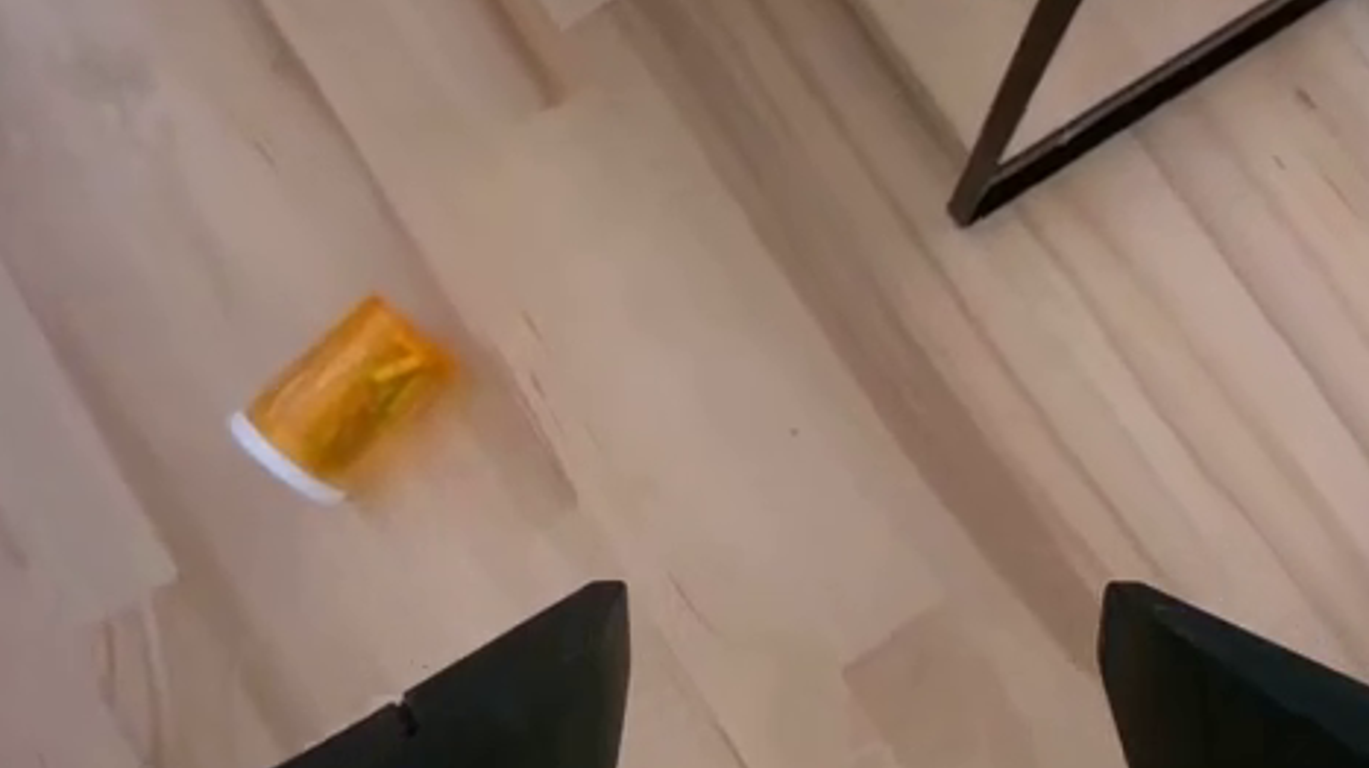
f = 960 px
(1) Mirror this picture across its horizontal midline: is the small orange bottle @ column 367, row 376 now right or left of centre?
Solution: left
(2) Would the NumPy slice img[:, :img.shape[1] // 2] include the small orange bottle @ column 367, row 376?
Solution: yes
